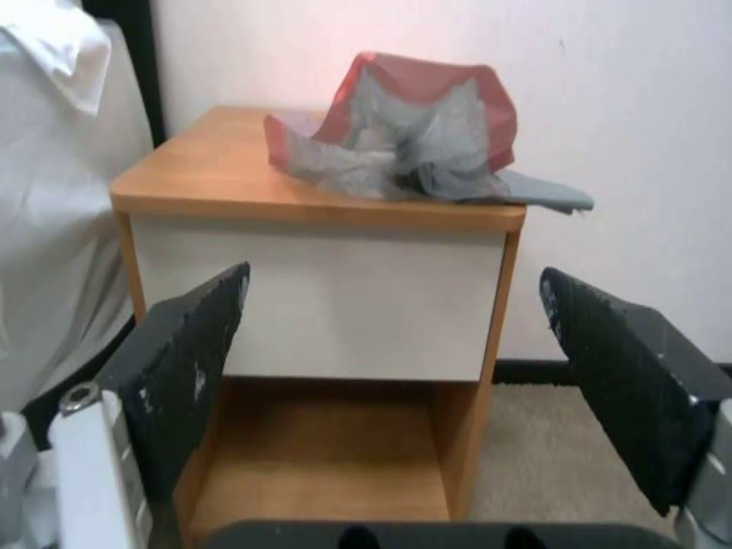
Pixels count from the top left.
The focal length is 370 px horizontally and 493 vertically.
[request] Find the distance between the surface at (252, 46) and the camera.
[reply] Its depth is about 58.8 centimeters.
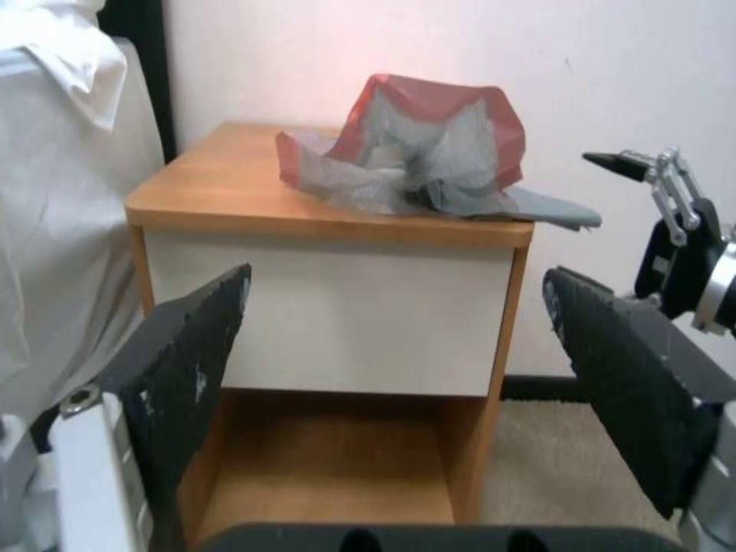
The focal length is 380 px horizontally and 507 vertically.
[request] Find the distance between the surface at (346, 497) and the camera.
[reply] Its depth is about 57.2 centimeters.
